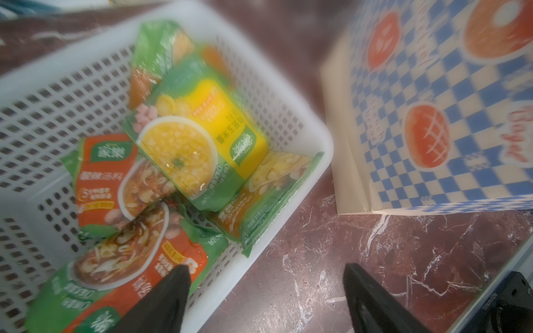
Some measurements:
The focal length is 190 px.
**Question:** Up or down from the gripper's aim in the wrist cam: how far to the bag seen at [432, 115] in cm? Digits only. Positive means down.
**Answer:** -5.4

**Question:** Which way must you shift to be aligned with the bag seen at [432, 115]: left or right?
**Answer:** right

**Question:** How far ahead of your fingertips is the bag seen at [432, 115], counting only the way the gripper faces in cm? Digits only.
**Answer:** 9.2

